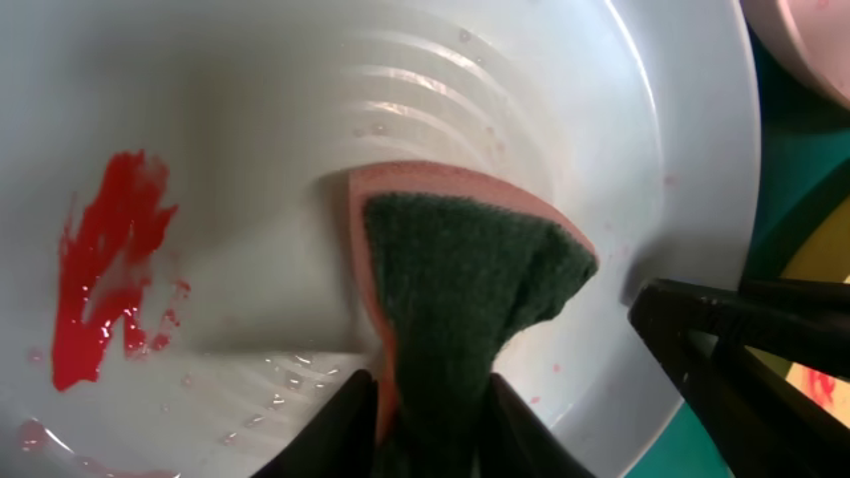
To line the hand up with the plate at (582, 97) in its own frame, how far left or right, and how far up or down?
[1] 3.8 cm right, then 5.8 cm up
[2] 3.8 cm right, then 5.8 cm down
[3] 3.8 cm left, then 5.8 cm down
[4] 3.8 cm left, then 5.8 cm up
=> [1]
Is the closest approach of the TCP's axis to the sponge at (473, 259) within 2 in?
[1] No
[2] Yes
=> [2]
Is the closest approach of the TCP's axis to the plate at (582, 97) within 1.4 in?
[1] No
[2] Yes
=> [1]
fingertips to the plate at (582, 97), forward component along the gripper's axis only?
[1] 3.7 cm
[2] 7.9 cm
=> [1]
